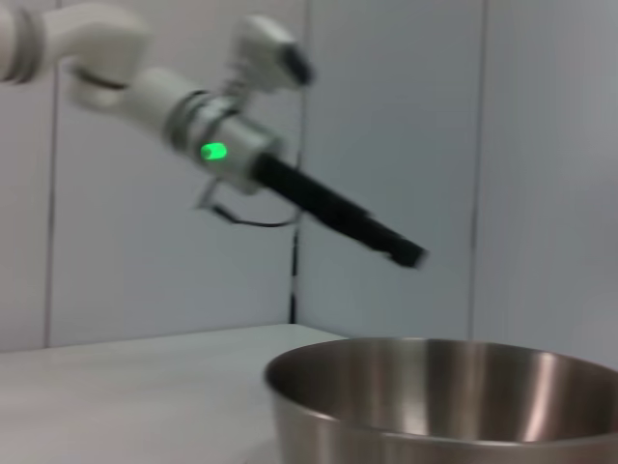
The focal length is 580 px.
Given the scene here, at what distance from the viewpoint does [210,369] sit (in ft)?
2.327

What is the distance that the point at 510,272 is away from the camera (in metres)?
0.685

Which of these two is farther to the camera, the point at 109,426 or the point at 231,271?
the point at 231,271

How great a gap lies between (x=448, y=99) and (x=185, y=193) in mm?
412

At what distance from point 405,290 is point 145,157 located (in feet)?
1.383

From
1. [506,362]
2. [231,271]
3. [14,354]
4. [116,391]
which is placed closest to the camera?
[506,362]

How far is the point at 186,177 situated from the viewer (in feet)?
2.942

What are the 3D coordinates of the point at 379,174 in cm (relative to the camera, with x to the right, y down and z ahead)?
(9.5, -8.7, 86.0)

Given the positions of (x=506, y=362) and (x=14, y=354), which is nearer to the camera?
(x=506, y=362)

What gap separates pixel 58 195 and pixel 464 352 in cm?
59.0

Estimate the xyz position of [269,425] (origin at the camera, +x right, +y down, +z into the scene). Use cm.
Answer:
(-4.0, 17.0, 51.8)

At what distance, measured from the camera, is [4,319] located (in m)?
0.760

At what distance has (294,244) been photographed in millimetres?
1031

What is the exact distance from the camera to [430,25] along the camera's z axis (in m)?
0.778

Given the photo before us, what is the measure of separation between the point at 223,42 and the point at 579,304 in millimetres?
639

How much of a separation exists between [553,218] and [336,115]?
41.4 cm

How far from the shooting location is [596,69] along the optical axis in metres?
0.598

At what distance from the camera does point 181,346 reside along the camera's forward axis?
825mm

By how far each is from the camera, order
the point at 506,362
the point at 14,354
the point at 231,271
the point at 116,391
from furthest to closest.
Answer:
the point at 231,271 → the point at 14,354 → the point at 116,391 → the point at 506,362

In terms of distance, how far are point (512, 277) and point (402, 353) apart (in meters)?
0.284

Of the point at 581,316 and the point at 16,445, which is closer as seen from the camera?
the point at 16,445

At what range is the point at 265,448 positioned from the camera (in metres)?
0.465

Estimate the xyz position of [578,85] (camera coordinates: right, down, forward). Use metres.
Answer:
(0.273, -0.154, 0.613)
